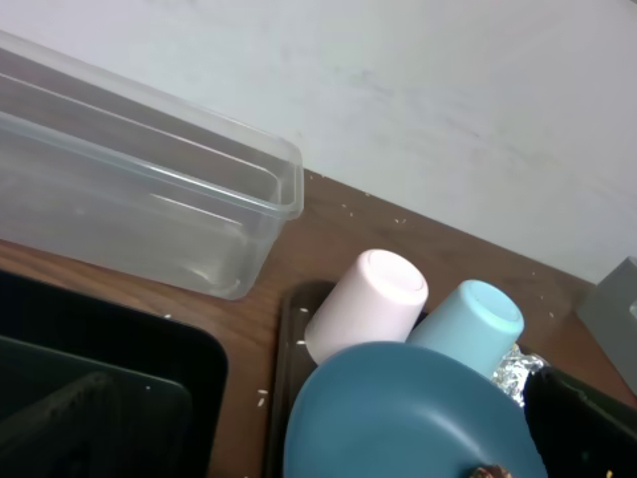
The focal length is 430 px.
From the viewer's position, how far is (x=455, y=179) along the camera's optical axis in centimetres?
62.3

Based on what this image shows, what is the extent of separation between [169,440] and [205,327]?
0.091 meters

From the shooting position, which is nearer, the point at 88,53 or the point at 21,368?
the point at 21,368

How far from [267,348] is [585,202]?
0.565m

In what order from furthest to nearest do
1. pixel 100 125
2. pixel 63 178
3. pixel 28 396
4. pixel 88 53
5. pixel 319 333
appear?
pixel 88 53 → pixel 100 125 → pixel 319 333 → pixel 63 178 → pixel 28 396

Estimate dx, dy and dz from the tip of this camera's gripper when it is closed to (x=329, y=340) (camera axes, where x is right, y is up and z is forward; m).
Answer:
(0.008, -0.041, 0.221)

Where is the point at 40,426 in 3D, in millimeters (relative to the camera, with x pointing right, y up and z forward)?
(-45, -31, 70)

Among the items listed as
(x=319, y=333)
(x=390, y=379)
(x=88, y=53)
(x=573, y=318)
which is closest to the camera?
(x=390, y=379)

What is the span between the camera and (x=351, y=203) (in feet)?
1.897

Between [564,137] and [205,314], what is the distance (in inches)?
21.30

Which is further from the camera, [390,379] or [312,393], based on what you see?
[390,379]

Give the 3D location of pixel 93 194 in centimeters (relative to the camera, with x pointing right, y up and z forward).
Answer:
(-14.6, 2.9, 28.0)

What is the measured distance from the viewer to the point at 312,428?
10.00 inches

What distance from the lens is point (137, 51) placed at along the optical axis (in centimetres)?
53.1

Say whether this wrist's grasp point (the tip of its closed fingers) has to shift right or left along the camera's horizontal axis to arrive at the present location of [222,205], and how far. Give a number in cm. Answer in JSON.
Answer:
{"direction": "left", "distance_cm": 6.4}

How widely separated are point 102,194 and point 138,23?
0.336 meters

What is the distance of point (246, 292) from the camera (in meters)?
0.346

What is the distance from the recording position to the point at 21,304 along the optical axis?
23.6 cm

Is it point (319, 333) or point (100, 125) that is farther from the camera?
point (100, 125)

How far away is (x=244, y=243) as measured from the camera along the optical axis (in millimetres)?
309

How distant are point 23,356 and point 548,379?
0.866 feet

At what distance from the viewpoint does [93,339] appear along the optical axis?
0.810 feet

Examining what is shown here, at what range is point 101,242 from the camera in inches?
11.99

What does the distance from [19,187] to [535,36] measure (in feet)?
1.861

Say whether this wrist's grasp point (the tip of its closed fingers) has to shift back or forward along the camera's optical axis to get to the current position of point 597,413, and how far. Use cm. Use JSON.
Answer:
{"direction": "back", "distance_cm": 2.4}

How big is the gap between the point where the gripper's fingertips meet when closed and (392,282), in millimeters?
213

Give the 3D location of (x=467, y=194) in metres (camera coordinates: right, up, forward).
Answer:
(0.221, 0.066, 0.636)
